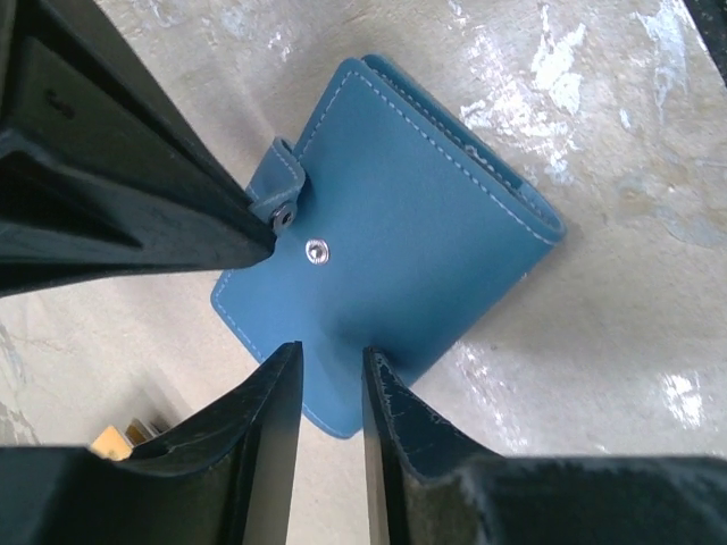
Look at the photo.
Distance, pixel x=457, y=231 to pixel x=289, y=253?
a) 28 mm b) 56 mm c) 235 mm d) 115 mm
b) 56 mm
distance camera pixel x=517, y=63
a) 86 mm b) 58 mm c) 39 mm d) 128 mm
d) 128 mm
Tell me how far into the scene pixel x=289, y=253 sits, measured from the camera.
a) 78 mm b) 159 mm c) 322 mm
b) 159 mm
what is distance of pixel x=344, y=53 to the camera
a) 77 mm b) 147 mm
b) 147 mm
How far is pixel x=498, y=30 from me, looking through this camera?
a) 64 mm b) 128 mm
b) 128 mm
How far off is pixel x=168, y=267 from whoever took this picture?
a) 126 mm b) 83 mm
a) 126 mm
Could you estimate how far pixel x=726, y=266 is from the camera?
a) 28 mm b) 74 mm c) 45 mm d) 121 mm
d) 121 mm
